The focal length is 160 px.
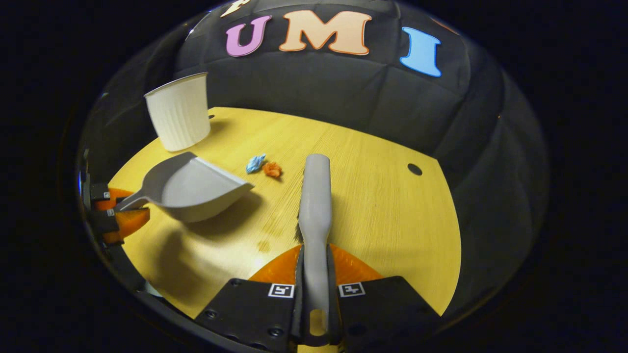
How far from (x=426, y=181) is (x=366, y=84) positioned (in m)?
0.423

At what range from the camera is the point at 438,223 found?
287 mm

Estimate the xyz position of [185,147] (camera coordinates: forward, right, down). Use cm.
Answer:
(37.7, -42.9, -12.4)

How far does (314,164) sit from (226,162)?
30.3cm

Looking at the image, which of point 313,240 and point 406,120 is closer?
point 313,240

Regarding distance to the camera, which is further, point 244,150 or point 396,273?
point 244,150

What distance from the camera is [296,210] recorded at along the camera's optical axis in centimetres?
28.9

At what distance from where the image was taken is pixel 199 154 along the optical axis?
0.379 meters

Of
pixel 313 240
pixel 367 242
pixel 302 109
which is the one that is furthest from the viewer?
pixel 302 109

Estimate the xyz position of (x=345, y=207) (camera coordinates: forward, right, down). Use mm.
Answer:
(307, 61, 61)

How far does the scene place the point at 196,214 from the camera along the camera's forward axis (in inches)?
6.89

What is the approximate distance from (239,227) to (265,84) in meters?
0.627

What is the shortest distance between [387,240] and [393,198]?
4.94 inches

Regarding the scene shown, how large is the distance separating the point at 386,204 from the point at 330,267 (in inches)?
10.60

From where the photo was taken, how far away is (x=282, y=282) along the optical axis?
0.078 m

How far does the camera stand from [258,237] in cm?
23.9

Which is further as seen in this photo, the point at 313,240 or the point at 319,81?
the point at 319,81

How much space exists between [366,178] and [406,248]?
213 mm

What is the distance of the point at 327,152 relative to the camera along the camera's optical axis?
17.32 inches

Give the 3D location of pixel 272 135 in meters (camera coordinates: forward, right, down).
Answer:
(0.481, -0.140, -0.165)

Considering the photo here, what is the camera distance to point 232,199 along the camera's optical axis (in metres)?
0.222

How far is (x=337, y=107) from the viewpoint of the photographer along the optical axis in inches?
21.21

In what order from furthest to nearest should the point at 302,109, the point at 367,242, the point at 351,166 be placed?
the point at 302,109 → the point at 351,166 → the point at 367,242
